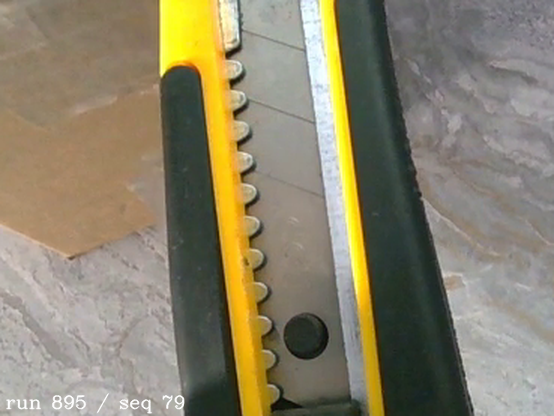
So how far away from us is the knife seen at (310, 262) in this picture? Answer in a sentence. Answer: The distance from the camera to the knife seen at (310, 262) comes out to 0.076 m.
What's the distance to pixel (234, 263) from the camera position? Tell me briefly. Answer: In camera coordinates, pixel (234, 263) has a depth of 0.074 m.
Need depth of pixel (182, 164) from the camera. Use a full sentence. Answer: By my estimate, pixel (182, 164) is 0.077 m from the camera.
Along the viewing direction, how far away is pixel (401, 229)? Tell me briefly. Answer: In camera coordinates, pixel (401, 229) has a depth of 0.068 m.
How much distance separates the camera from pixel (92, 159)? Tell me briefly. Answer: The distance between the lens and pixel (92, 159) is 0.185 m.
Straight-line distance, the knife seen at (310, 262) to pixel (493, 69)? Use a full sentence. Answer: In the real scene, the knife seen at (310, 262) and pixel (493, 69) are separated by 0.213 m, point to point.
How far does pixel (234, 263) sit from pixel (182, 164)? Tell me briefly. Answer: Going straight from pixel (182, 164) to pixel (234, 263) covers 0.014 m.
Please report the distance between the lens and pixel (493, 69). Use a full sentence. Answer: From where the picture was taken, pixel (493, 69) is about 0.255 m away.
